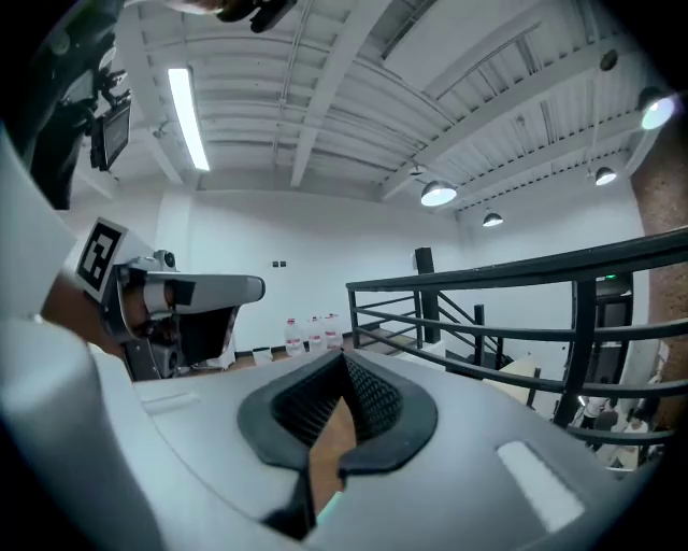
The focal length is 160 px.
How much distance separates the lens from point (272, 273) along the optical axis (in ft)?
7.44

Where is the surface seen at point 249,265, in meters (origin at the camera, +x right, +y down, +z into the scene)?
(-1.370, -0.108, 2.158)

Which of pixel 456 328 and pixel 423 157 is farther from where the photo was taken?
pixel 423 157

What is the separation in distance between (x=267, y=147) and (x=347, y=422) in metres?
3.14

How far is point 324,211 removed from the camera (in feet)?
8.66

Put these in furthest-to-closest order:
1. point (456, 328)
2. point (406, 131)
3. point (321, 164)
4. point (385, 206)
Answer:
1. point (385, 206)
2. point (321, 164)
3. point (406, 131)
4. point (456, 328)

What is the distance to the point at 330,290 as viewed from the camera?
2.57 m

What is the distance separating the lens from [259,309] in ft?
7.09

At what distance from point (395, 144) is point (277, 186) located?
195.2cm

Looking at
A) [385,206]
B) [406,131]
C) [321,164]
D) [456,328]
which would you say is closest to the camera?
[456,328]

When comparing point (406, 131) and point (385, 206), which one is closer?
point (406, 131)

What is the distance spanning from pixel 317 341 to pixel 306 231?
168.1cm

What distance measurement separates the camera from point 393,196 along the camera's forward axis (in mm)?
3319

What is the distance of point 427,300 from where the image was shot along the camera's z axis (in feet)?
5.92

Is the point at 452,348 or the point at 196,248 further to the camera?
the point at 452,348

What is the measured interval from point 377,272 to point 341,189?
5.476 ft

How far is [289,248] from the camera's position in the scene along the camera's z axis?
238.5cm

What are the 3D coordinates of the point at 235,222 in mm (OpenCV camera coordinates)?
(-1624, -754, 2111)

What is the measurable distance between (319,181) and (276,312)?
2.31 m

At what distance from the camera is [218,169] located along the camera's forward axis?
1.96 meters

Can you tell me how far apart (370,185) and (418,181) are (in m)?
1.05

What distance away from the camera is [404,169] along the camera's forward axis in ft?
8.10

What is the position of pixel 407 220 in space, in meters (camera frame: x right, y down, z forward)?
(1.415, -1.179, 3.414)
